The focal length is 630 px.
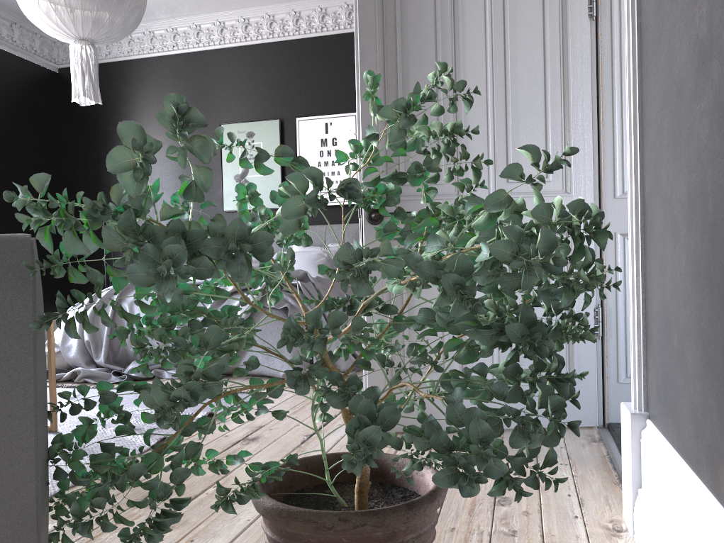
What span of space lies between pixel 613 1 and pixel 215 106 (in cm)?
578

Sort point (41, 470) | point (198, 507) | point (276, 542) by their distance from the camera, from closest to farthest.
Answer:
point (41, 470) < point (276, 542) < point (198, 507)

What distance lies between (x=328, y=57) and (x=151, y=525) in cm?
713

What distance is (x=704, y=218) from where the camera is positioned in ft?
3.74

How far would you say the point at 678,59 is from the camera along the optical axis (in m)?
1.30

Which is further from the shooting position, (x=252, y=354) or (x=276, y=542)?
(x=252, y=354)

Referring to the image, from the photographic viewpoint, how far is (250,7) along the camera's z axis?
7.51 metres

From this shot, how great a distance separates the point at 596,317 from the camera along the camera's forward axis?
287 cm

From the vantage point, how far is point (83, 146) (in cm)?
825

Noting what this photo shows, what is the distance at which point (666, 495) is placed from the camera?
4.56 feet

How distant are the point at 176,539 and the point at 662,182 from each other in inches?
62.5

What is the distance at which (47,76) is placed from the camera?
26.7 feet

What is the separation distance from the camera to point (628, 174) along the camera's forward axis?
5.74 feet

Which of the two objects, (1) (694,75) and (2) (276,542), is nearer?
(2) (276,542)

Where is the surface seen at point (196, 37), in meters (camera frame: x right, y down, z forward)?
(-2.03, -2.87, 7.77)

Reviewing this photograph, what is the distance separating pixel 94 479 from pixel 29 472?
230 millimetres

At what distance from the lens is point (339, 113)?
7.33 metres

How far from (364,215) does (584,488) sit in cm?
144

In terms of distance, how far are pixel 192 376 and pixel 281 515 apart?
434 millimetres

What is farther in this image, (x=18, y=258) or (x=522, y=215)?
(x=522, y=215)

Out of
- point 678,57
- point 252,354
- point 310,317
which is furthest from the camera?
point 252,354

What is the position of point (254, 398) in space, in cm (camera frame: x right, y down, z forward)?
(-19, 23, 112)

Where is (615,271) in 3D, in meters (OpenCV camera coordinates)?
(1.16, 0.00, 2.87)
